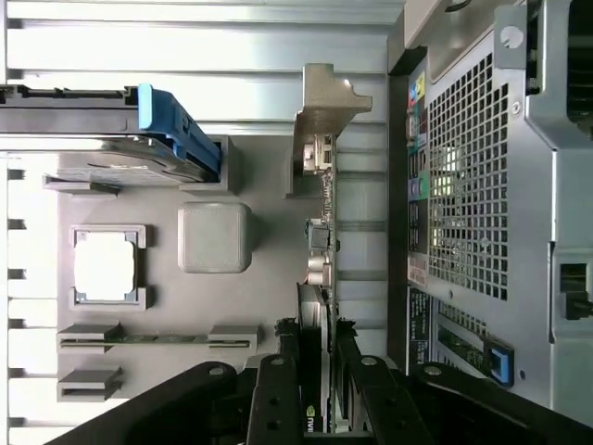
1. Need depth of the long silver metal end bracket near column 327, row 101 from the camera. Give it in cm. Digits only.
11.6
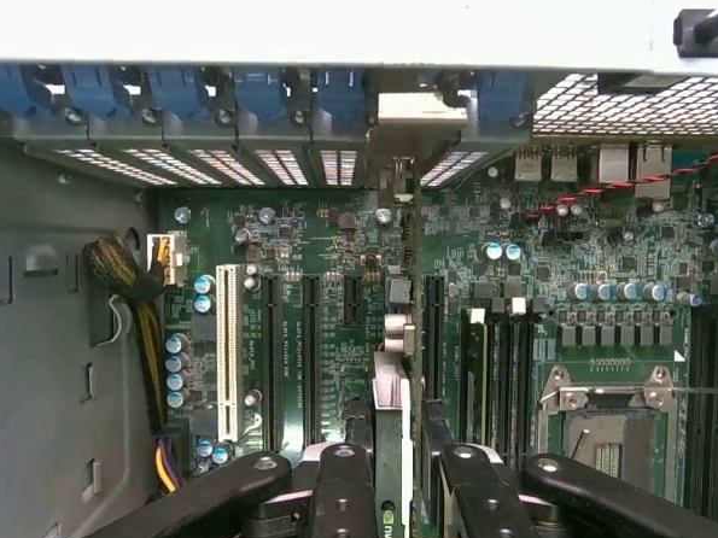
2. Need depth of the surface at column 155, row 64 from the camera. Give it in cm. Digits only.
9.1
